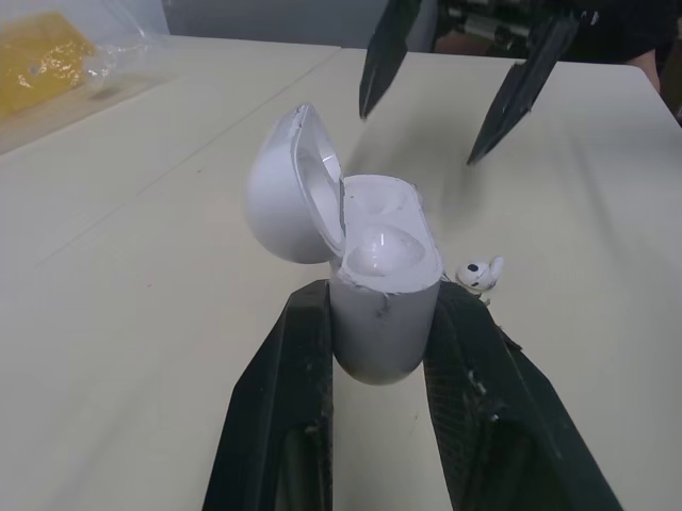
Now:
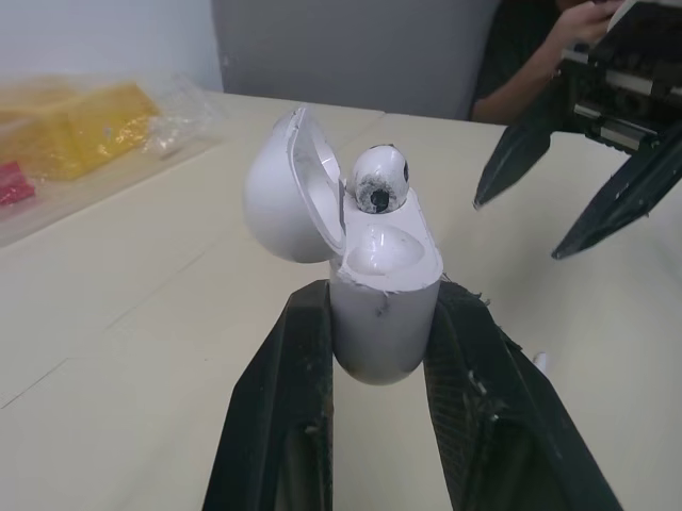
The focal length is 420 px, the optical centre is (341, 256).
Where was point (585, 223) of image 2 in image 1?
moved
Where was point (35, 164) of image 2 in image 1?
out of view
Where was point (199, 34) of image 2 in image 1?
out of view
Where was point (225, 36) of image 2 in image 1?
out of view
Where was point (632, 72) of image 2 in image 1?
out of view
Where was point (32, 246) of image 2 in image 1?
out of view
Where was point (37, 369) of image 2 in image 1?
out of view
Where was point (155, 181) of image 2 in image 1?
[91, 122]
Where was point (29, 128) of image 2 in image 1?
out of view
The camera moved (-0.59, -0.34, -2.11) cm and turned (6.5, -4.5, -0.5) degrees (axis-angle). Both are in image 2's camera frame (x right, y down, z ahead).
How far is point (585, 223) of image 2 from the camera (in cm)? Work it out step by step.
Same point in image 1: it moved, so can't triangulate
Depth by eye ≈ 15.1 cm
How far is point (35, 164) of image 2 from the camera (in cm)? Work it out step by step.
Same point in image 1: out of view, so can't triangulate
Depth by eye ≈ 43.2 cm
